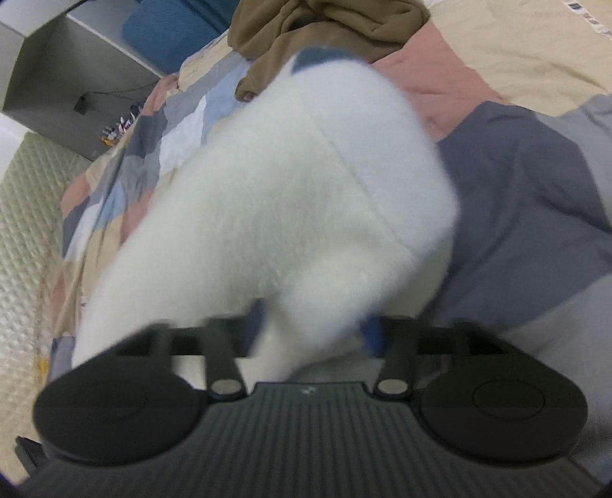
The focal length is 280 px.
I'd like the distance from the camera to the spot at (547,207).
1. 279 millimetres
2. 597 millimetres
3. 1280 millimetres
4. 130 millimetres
4

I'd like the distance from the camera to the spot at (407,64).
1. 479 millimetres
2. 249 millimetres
2

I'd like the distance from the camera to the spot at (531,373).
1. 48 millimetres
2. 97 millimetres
1

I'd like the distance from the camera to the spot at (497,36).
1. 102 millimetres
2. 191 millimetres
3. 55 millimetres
2

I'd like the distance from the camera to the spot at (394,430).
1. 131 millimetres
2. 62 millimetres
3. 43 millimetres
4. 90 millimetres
3

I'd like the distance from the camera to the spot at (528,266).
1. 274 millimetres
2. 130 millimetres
2

